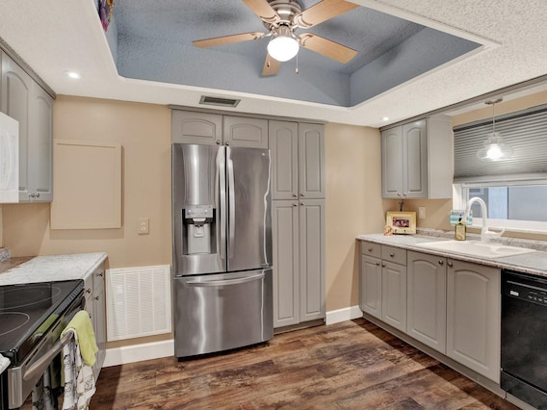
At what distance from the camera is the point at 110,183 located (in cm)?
250

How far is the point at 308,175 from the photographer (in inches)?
127

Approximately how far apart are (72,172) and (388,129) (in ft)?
10.4

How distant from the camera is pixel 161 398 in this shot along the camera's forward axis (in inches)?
82.8

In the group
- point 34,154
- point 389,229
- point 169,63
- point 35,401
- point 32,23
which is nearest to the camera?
point 35,401

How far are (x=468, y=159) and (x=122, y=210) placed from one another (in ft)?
10.7

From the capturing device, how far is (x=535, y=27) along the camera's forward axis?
1.51 meters

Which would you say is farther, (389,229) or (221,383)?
(389,229)

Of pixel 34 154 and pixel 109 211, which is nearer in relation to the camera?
pixel 34 154

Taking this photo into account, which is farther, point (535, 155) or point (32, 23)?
point (535, 155)

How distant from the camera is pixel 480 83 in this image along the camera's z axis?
7.23 ft

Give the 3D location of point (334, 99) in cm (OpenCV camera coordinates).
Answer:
(61, -104, 299)

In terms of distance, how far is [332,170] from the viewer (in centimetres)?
339

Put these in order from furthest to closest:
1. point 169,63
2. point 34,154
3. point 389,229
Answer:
1. point 389,229
2. point 169,63
3. point 34,154

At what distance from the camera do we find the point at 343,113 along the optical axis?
298 centimetres

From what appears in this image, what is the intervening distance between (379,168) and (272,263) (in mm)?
1809

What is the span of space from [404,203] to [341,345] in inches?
72.0

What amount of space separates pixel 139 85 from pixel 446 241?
303 centimetres

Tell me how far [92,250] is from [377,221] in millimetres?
2948

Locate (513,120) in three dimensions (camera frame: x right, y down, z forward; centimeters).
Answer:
(208, -73, 259)

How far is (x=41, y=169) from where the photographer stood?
2146mm

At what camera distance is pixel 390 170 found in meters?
3.49

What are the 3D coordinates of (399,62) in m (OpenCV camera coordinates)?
(1.04, -1.18, 2.48)
